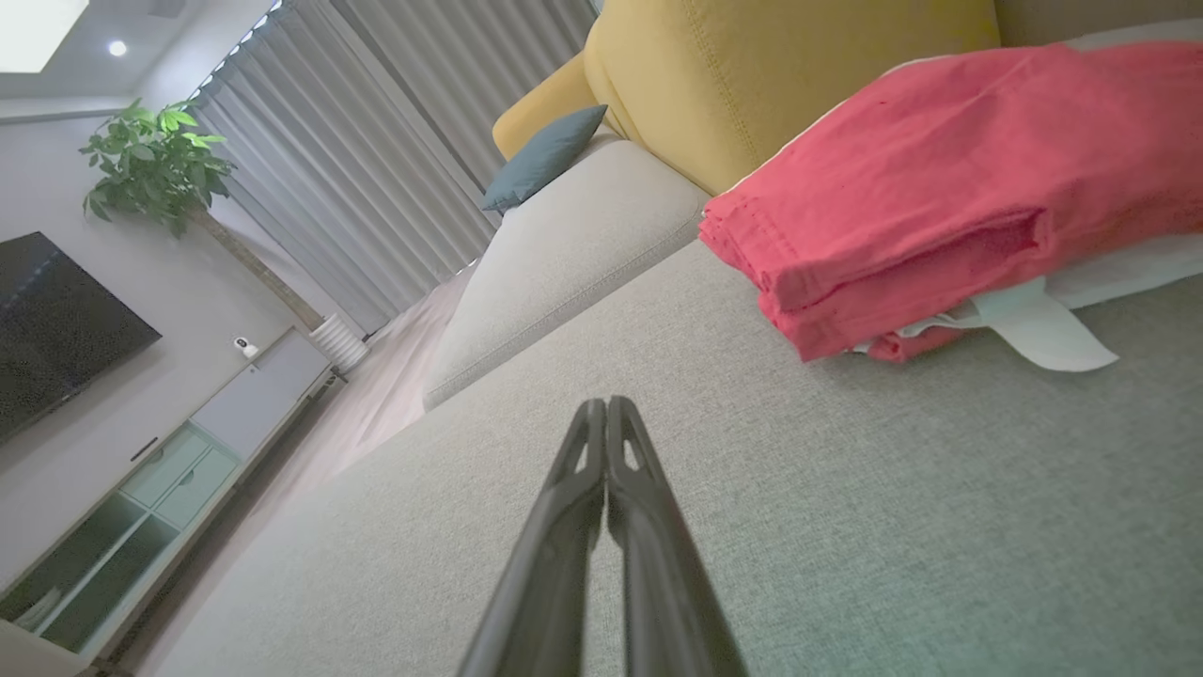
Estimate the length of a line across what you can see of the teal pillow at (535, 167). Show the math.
Real size: about 53.9 cm
Edge pixels: (493, 210), (596, 106)
Size in the image = sqrt((596 - 493)^2 + (210 - 106)^2) = 146 px
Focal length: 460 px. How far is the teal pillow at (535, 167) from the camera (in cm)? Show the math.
Distance from the camera = focal length * real size / size in the image = 460 * 53.9 / 146 = 169.8 cm
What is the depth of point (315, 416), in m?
2.892
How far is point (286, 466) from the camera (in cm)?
238.1
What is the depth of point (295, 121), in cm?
329.5
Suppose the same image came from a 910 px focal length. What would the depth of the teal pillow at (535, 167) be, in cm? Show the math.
Distance from the camera = focal length * real size / size in the image = 910 * 53.9 / 146 = 336.0 cm
